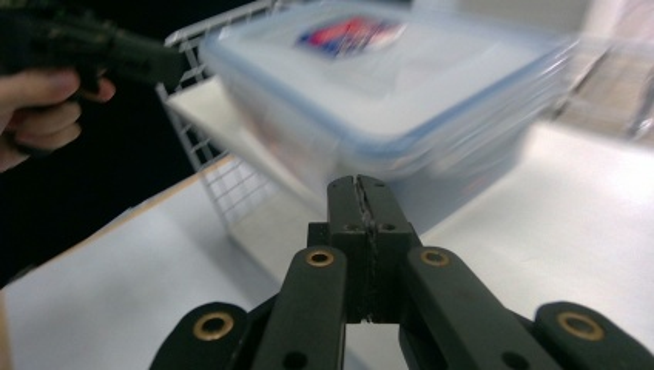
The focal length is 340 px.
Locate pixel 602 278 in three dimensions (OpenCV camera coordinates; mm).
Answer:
(284, 97, 343)

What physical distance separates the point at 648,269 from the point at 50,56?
542 millimetres

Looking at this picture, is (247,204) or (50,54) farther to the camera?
(247,204)

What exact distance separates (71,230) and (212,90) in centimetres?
59.2

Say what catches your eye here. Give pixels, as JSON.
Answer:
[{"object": "container", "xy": [386, 85]}]

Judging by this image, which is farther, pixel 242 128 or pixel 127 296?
pixel 127 296

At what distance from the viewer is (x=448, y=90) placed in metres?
0.190

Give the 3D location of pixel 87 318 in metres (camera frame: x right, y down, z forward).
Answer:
(-0.283, 0.158, 0.394)

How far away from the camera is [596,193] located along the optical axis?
42.3 centimetres

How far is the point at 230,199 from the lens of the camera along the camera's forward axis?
50.1 cm

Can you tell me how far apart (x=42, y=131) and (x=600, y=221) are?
561mm

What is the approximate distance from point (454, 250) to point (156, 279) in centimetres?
36.6

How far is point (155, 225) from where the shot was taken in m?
0.493

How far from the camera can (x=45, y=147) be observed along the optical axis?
0.852ft

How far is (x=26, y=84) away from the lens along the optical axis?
0.208m

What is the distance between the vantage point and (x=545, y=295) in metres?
0.335

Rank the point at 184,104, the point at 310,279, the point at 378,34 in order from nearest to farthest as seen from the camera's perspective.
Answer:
the point at 310,279
the point at 378,34
the point at 184,104

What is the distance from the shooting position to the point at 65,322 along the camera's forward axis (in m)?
0.393
